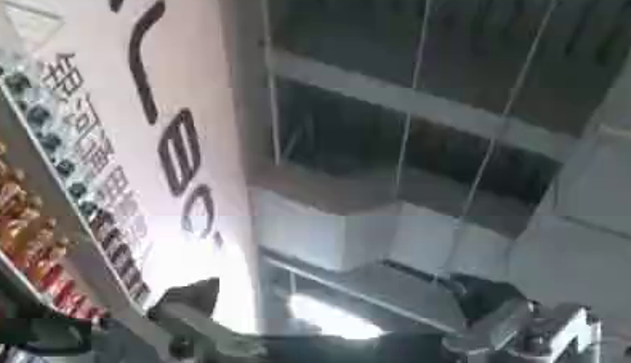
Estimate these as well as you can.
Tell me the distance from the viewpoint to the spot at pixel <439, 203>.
2.86 m
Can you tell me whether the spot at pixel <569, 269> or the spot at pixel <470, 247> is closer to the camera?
the spot at pixel <569, 269>
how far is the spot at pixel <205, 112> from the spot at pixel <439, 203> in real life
1.37 m
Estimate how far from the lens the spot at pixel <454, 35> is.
2.56 m
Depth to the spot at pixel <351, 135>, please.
3.27 m
